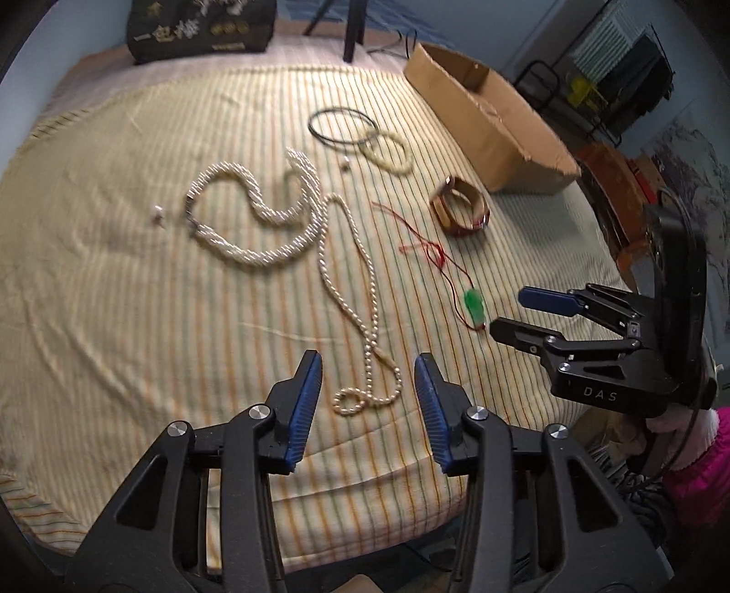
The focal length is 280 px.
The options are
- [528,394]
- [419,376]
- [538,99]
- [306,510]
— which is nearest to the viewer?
[419,376]

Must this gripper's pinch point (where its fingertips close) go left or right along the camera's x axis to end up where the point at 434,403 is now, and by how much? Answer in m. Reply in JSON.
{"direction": "right", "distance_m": 0.023}

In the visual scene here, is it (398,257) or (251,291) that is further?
(398,257)

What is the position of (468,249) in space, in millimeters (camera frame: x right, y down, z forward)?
(91, -34, 237)

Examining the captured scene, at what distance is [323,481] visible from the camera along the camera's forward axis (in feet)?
0.45

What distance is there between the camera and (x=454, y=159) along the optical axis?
27.9cm

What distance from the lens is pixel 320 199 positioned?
0.676 ft

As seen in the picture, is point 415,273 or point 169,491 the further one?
point 415,273

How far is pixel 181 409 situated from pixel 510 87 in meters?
0.57

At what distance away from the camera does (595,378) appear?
0.333 ft

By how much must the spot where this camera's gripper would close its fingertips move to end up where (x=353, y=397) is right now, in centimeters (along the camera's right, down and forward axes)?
(-0.8, 3.3, 3.5)

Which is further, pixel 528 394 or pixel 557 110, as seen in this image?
pixel 557 110

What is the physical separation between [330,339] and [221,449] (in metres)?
0.11

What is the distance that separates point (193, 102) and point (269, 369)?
278 millimetres

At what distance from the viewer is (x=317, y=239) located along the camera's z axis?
0.638 feet

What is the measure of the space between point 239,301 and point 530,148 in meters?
0.44

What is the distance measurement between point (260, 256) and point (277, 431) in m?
0.13

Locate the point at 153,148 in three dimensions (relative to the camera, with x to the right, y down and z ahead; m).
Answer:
(-0.190, -0.125, 0.175)

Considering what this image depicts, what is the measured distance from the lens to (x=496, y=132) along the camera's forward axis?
229mm

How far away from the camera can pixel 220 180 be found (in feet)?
0.61

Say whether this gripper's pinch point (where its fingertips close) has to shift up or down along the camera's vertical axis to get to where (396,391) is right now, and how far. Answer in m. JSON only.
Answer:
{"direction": "down", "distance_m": 0.032}

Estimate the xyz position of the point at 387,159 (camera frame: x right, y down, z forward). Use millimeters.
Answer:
(20, -123, 248)

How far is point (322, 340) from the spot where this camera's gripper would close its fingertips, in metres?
0.05

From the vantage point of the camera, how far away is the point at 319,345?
0.17 m

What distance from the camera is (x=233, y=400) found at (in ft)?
0.47

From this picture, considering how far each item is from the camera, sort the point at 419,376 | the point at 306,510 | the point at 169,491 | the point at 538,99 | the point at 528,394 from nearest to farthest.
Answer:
the point at 169,491 → the point at 419,376 → the point at 306,510 → the point at 528,394 → the point at 538,99

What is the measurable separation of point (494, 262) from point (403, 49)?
1.565 feet
